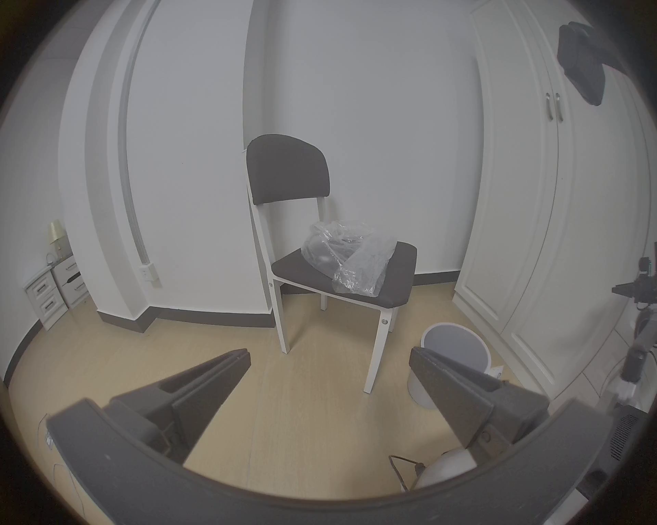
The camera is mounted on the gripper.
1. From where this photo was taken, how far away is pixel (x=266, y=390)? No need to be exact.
Its depth is about 54 centimetres.
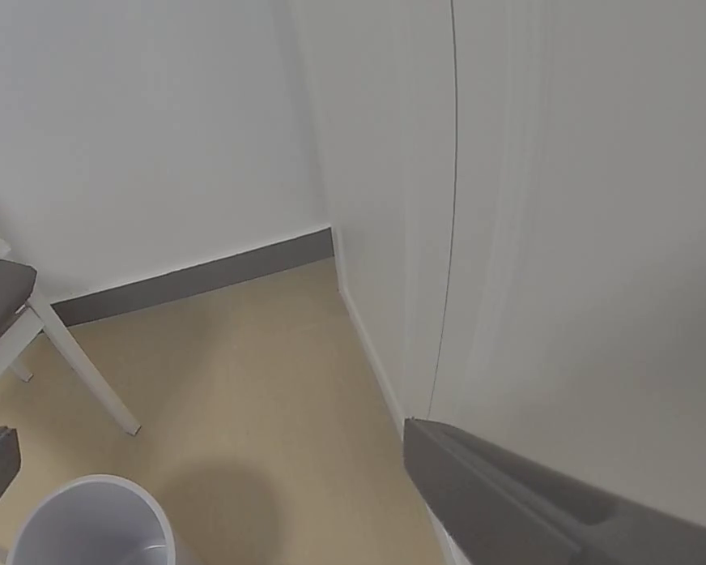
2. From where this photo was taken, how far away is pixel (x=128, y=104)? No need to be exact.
Its depth is about 67 centimetres.
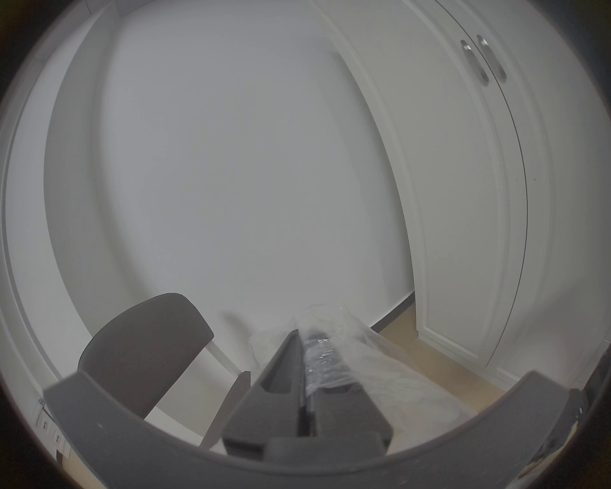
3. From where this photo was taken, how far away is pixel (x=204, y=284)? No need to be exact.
Its depth is about 54 centimetres.
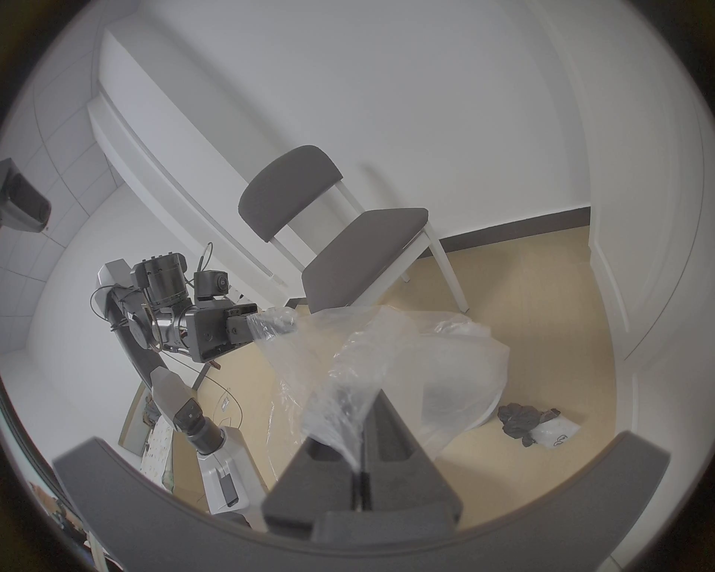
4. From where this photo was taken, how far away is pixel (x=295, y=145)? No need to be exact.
Its depth is about 76 centimetres.
